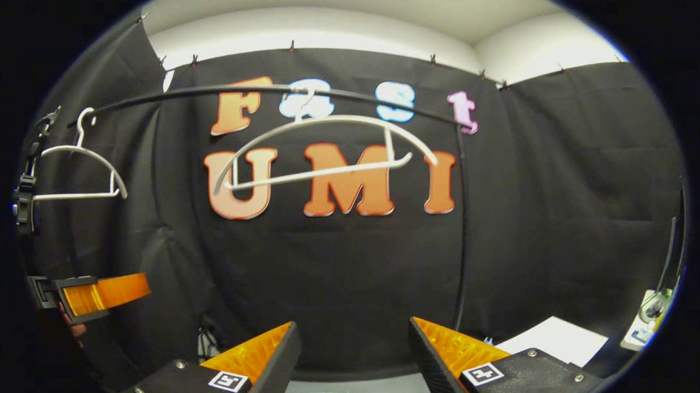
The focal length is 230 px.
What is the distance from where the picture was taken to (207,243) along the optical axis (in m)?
0.840

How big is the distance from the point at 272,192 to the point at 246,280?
443 mm

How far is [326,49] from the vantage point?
975mm

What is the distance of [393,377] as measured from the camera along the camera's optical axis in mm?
870

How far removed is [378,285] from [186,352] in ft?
3.401

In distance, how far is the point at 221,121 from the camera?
0.851 m

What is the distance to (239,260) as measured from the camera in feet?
2.784

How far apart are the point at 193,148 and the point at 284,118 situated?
0.440 metres

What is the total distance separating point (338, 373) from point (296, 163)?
1239 mm

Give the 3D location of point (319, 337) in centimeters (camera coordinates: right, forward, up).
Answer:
(-14.0, 86.5, -74.3)

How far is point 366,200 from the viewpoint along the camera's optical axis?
3.120 feet

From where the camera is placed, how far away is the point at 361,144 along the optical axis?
0.987m

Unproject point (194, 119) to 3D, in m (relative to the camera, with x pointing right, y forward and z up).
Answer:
(-0.698, 0.808, 0.419)

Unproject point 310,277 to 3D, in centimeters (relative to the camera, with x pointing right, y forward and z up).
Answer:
(-16.5, 88.4, -38.0)

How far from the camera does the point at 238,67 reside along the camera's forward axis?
0.868 metres

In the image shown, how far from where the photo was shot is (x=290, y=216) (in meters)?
0.902

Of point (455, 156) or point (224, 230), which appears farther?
point (455, 156)

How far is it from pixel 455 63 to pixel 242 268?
6.877ft

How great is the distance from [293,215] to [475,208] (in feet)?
2.920

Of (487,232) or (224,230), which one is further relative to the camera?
(487,232)
